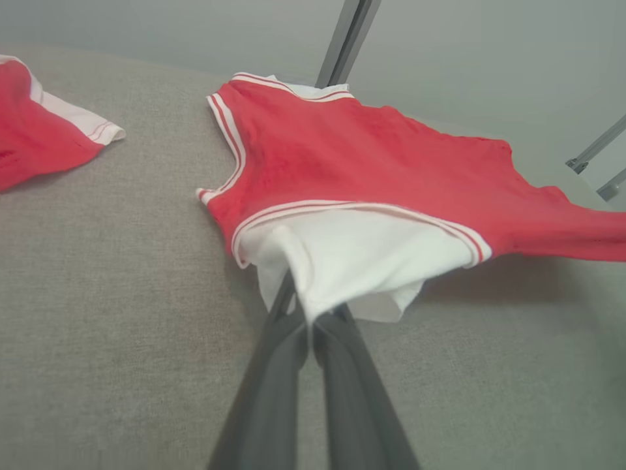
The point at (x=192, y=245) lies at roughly 0.213 m from the camera.
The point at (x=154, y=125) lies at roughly 0.272 m from the camera.
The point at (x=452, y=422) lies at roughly 0.213 m from the camera.
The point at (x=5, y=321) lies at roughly 0.157 m from the camera.
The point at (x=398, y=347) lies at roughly 0.224 m from the camera.
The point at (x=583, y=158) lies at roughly 1.105 m from the camera.
